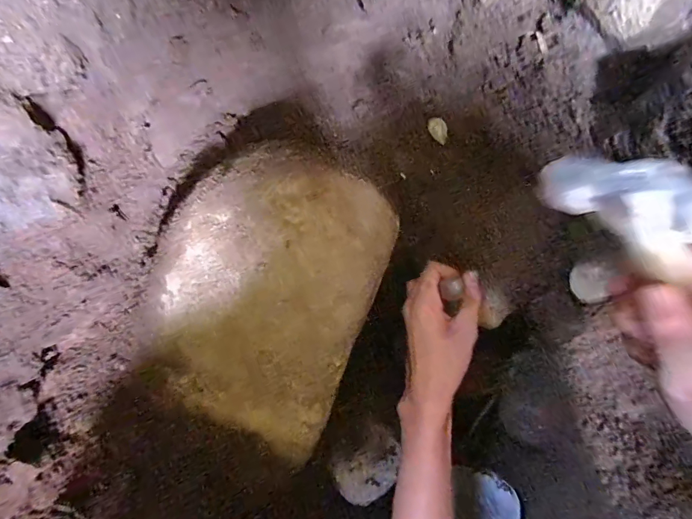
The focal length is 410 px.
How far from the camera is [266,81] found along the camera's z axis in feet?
1.34

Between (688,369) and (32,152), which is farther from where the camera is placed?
(32,152)

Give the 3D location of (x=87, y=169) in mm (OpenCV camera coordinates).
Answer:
(-215, -75, 337)

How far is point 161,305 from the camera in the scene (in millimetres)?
393

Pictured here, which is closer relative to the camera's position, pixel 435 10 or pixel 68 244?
pixel 68 244

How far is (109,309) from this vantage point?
1.395ft

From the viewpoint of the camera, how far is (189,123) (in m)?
0.40

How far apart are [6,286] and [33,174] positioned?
0.09 meters

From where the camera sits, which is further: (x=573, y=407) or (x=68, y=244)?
(x=573, y=407)

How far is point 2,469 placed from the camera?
0.34 meters

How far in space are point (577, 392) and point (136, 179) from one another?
57.0cm

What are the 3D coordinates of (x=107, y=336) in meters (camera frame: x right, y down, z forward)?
(-0.253, 0.082, 0.430)

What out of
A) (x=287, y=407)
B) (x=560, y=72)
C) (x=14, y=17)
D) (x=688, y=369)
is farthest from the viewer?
(x=287, y=407)

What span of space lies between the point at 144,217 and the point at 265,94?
0.590 feet

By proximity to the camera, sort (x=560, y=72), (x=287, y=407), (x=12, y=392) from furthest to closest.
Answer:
1. (x=287, y=407)
2. (x=560, y=72)
3. (x=12, y=392)

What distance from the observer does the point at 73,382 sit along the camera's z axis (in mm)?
427

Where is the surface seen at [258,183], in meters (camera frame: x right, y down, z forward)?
(-0.075, -0.065, 0.349)

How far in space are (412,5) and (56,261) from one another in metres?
0.37

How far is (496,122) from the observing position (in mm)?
447

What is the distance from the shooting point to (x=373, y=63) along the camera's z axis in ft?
1.40

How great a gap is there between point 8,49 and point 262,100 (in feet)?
0.69

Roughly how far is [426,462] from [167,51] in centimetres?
41.3

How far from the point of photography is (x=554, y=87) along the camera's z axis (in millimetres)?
374
